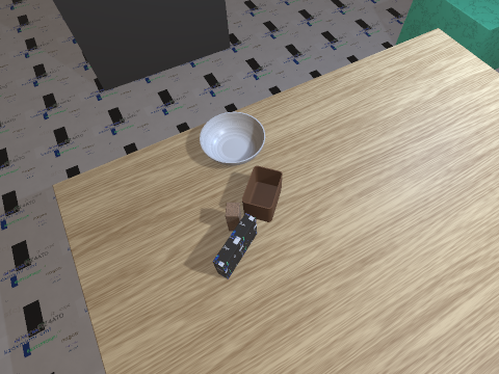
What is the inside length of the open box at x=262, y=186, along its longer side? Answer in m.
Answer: 0.098 meters.
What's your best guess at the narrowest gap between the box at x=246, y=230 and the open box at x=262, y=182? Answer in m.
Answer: 0.029 meters.
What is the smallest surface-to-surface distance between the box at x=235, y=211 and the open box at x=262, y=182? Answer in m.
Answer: 0.010 meters.
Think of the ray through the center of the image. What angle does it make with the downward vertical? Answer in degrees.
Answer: 30°.
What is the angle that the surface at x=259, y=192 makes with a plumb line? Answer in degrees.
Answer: 89°.
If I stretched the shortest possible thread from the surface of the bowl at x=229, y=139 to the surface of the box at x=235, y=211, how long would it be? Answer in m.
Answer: 0.122 meters.
